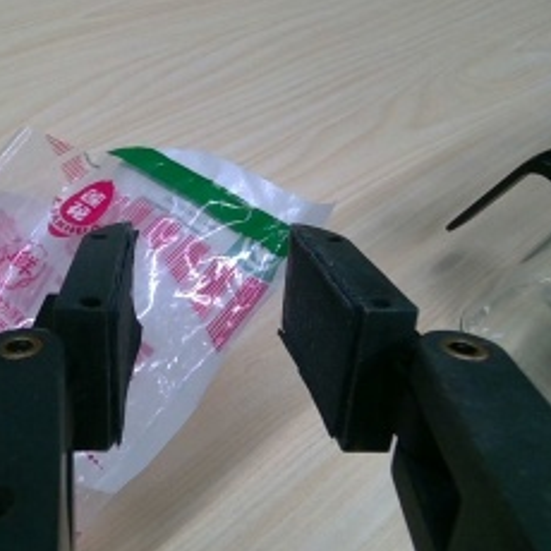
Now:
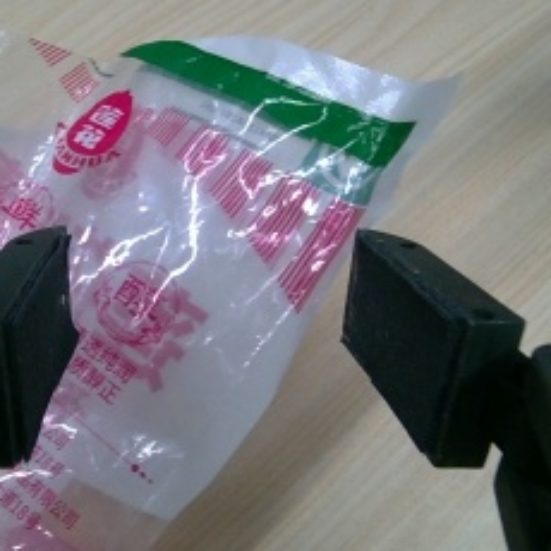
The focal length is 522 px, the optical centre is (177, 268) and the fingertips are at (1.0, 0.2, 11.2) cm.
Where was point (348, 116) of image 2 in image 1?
[265, 219]
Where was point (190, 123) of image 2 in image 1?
[155, 210]
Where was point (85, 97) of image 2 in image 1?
[77, 180]
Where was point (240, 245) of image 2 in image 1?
[182, 302]
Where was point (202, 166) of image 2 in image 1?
[160, 243]
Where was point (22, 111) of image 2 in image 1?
[31, 185]
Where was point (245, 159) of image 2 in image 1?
[191, 241]
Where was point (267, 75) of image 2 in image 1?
[212, 183]
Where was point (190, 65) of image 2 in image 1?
[158, 168]
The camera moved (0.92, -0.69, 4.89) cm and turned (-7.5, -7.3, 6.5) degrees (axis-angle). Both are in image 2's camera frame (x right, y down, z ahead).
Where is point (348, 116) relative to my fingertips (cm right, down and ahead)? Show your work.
In image 1: (265, 219)
Lens distortion: small
Corrected for the turn = (265, 219) rotated by (7.5, 7.3, -6.5) degrees = (328, 132)
Parallax in x = 328 - 348 = -20 px
Pixels from centre = 328 - 177 = 151 px
Depth = (focal length * move right - pixels from centre * move ahead) / parallax = (522 * 0.92 - 151 * 4.89) / (-20) = (480.24 - 738.39) / (-20) = -258.15 / (-20) = 12.9 cm
Right of the camera = (x - centre x) * depth / focal length = (348 - 177) * 12.9 / 522 = 4.2 cm
Down from the camera = (y - centre y) * depth / focal length = (116 - 268) * 12.9 / 522 = -3.8 cm
From the fingertips = (right, down, depth) - fingertips = (4.2, -3.8, 12.9) - (1.0, 0.2, 11.2) = (3.2, -4.0, 1.7) cm
Between the fingers? no
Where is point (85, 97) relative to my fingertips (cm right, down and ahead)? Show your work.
In image 1: (77, 180)
Lens distortion: small
Corrected for the turn = (77, 180) rotated by (7.5, 7.3, -6.5) degrees = (129, 118)
Parallax in x = 129 - 85 = 44 px
Pixels from centre = 129 - 177 = -48 px
Depth = (focal length * move right - pixels from centre * move ahead) / parallax = (522 * 0.92 - (-48) * 4.89) / 44 = (480.24 - (-234.72)) / 44 = 714.96 / 44 = 16.2 cm
Right of the camera = (x - centre x) * depth / focal length = (85 - 177) * 16.2 / 522 = -2.9 cm
Down from the camera = (y - centre y) * depth / focal length = (97 - 268) * 16.2 / 522 = -5.3 cm
From the fingertips = (right, down, depth) - fingertips = (-2.9, -5.3, 16.2) - (1.0, 0.2, 11.2) = (-3.9, -5.5, 5.0) cm
Between the fingers? no
